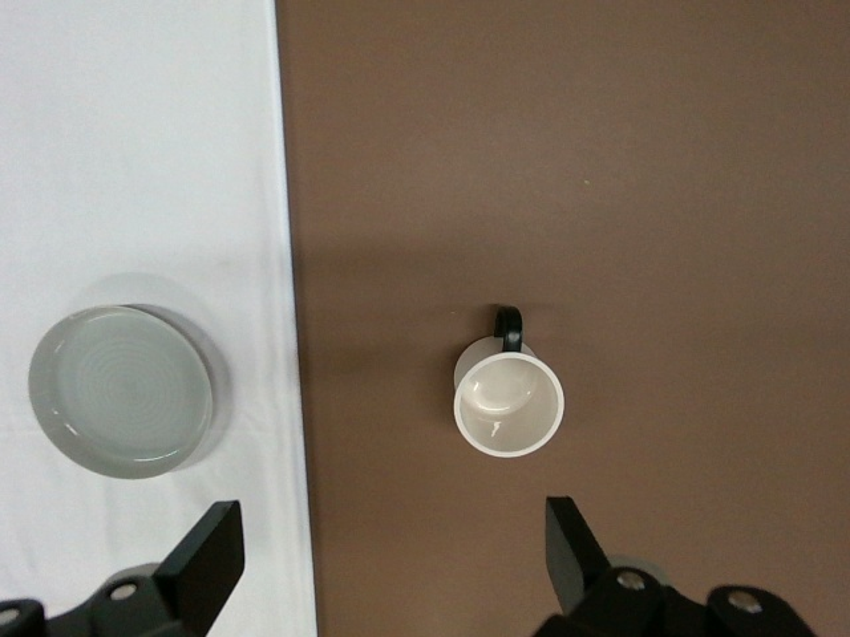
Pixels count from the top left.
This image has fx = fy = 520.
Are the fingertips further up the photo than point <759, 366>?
no
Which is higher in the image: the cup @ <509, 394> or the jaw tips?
the cup @ <509, 394>
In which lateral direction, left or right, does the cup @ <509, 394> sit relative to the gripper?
right
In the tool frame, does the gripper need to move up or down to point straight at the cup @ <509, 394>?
down
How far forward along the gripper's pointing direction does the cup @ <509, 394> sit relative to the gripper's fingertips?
~35.5 centimeters
